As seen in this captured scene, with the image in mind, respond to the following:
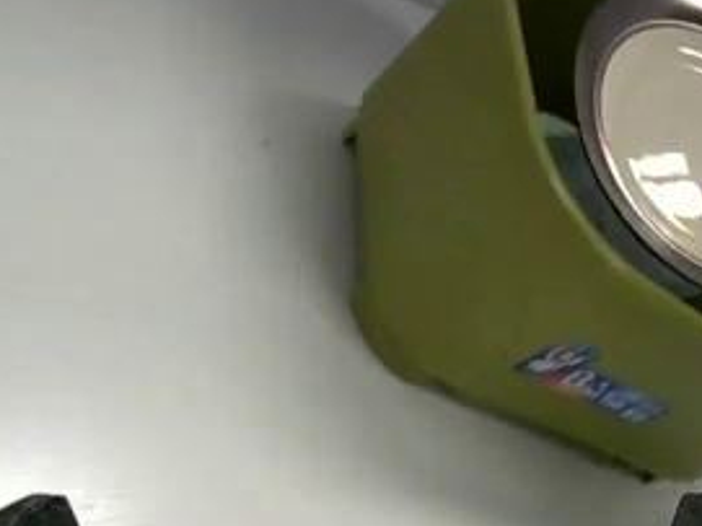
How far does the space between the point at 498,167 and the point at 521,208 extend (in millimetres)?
29

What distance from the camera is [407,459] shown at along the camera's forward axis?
569 millimetres

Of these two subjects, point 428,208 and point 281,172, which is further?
point 281,172

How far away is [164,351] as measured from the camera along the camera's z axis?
495mm

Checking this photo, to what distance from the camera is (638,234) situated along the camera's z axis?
1.742 feet

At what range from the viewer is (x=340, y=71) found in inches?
28.88

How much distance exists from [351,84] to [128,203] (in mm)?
251

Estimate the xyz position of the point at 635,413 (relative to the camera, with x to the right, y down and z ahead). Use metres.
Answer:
(0.179, 0.094, 0.620)

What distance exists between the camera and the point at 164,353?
1.621 ft

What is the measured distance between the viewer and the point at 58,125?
0.527 m

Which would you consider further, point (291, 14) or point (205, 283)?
point (291, 14)

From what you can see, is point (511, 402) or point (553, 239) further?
point (511, 402)

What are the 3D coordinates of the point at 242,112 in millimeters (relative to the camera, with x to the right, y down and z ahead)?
(-65, -88, 633)

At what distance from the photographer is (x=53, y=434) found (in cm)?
43.0

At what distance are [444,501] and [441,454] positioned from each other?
0.102ft

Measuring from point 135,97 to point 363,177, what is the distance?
0.475 feet

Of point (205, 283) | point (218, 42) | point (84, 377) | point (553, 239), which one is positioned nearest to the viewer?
point (84, 377)

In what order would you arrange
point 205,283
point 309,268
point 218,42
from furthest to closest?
point 218,42 > point 309,268 > point 205,283

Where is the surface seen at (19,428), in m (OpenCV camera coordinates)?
(-0.137, 0.069, 0.421)

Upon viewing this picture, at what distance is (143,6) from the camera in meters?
0.623

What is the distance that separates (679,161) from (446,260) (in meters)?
0.156

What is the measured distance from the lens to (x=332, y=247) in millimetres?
623

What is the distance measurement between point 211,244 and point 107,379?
0.115m
